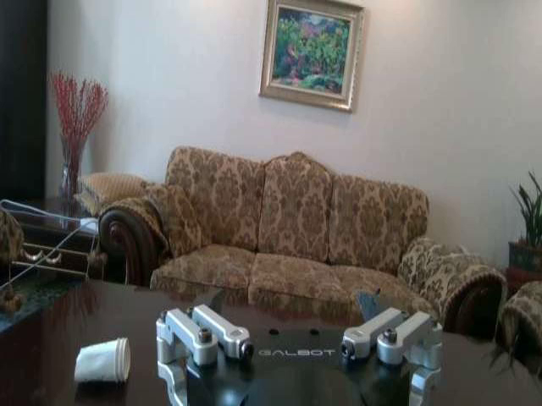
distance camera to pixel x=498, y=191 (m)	2.468
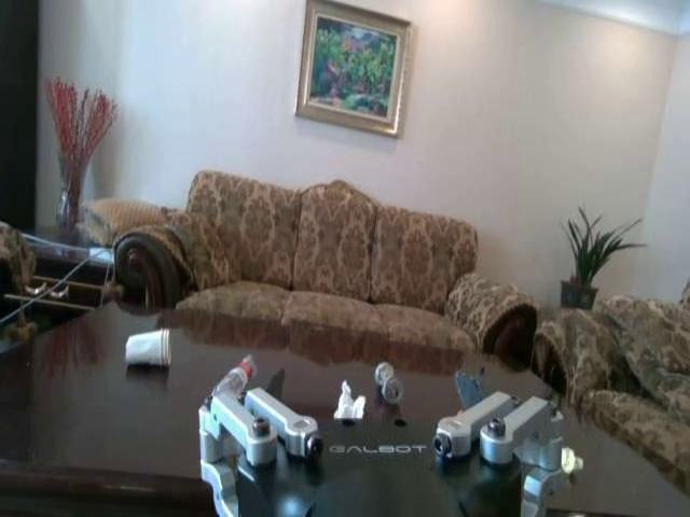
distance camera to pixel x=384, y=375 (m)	1.055
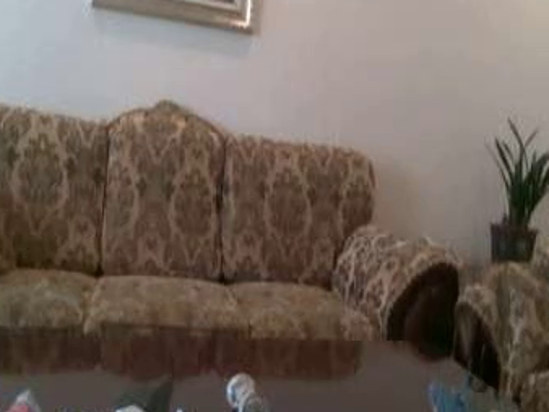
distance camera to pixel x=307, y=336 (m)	1.962
